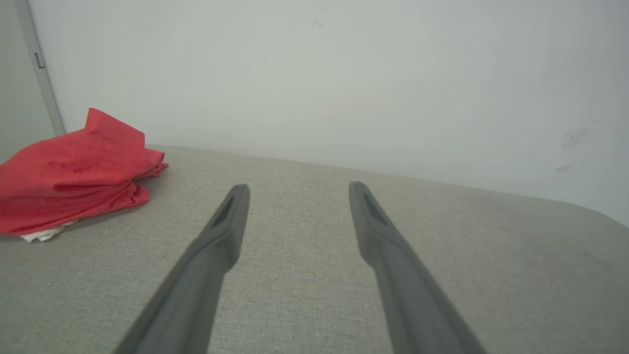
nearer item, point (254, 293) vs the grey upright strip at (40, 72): point (254, 293)
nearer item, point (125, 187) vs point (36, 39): point (125, 187)
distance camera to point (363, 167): 69.5 cm
